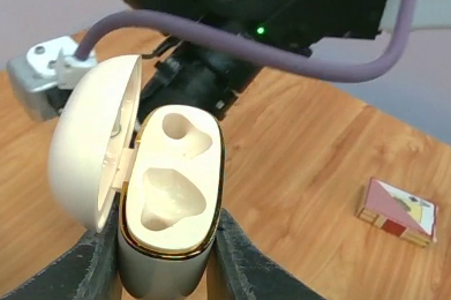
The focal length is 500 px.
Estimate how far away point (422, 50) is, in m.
0.796
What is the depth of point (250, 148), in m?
0.697
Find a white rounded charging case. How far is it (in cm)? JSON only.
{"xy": [164, 170], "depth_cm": 11.8}
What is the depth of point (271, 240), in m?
0.587
